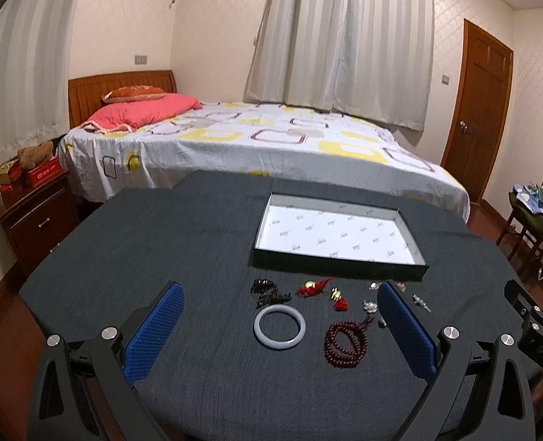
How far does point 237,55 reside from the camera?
175.8cm

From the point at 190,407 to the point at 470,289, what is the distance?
1.722 feet

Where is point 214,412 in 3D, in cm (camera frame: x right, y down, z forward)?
(-6.4, 20.9, 18.5)

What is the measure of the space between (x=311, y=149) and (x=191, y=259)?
1.866 feet

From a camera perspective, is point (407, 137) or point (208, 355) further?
point (407, 137)

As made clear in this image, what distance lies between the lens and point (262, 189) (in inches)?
26.60

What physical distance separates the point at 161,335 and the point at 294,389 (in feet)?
0.689

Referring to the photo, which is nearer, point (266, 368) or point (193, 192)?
point (266, 368)

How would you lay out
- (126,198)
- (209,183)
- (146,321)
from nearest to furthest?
(146,321), (126,198), (209,183)

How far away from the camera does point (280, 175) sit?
2.541 ft

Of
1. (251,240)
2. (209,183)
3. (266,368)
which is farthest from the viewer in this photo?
(209,183)

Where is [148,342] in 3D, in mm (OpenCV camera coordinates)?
(-48, 48, 73)

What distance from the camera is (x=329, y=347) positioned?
0.863ft

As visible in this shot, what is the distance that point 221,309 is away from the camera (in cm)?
31.0

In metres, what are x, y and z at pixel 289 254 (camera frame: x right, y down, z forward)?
(0.029, 0.054, 0.371)

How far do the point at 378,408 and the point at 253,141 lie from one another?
846 mm

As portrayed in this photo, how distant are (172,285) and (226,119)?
129.5cm

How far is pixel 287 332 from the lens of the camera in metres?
0.286

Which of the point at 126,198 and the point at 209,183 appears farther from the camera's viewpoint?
the point at 209,183

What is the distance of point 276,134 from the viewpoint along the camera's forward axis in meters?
0.949

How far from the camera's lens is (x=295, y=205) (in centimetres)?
55.2

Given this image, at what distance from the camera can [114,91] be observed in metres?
1.128

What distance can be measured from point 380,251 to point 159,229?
1.497 ft
